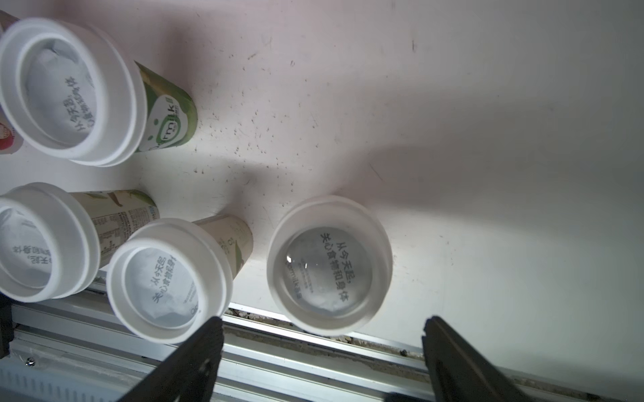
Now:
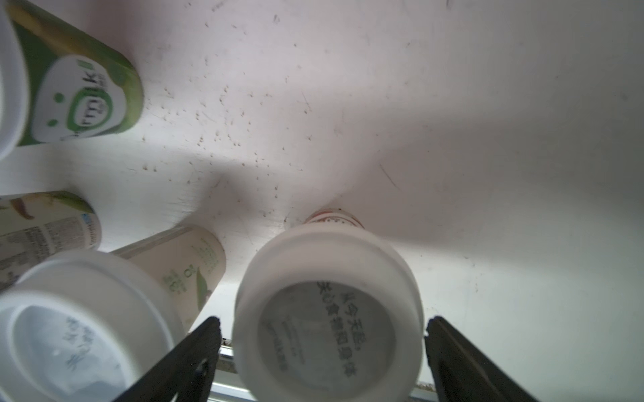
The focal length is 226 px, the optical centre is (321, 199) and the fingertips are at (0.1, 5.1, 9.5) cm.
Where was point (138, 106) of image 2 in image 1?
[194, 126]
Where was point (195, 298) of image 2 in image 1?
[234, 262]
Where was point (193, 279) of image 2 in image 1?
[233, 247]
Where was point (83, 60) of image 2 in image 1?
[168, 97]
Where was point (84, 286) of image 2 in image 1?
[175, 237]
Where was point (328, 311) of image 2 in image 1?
[329, 256]
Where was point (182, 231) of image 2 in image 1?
[223, 216]
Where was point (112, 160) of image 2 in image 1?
[172, 166]
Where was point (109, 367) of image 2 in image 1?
[180, 302]
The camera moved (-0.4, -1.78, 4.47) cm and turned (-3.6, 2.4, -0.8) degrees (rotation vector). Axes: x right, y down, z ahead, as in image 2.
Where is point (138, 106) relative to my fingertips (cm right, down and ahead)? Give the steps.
Match in image 1: (194, 126)
Lens distortion: small
With the camera's turn undone = (194, 126) rotated by (3.6, -2.4, 0.8) degrees = (179, 106)
Parallax in x = 179 - 138 = 41 px
Pixels from centre = 179 - 321 = -142 px
Depth = (focal length * move right - pixels from centre * move ahead) / parallax = (226 * (-0.4) - (-142) * 4.47) / 41 = (-90.4 - (-634.74)) / 41 = 544.34 / 41 = 13.3 cm
Right of the camera ~ -10.9 cm
Down from the camera ~ -5.1 cm
Offset = (right, down, depth) - fingertips = (-10.9, -5.1, 13.3) - (0.1, 5.1, 9.5) = (-11.0, -10.2, 3.8) cm
Between the fingers? no
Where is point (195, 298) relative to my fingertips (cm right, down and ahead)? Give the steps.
Match in image 1: (234, 262)
Lens distortion: small
With the camera's turn undone = (234, 262) rotated by (3.6, -2.4, 0.8) degrees = (224, 247)
Parallax in y = 247 - 298 = -51 px
Pixels from centre = 247 - 199 = 48 px
Depth = (focal length * move down - pixels from centre * move ahead) / parallax = (226 * (-1.78) - 48 * 4.47) / (-51) = (-402.28 - 214.56) / (-51) = -616.84 / (-51) = 12.1 cm
Right of the camera ~ -6.8 cm
Down from the camera ~ 5.0 cm
Offset = (right, down, depth) - fingertips = (-6.8, 5.0, 12.1) - (0.1, 5.1, 9.5) = (-6.9, -0.1, 2.6) cm
Between the fingers? no
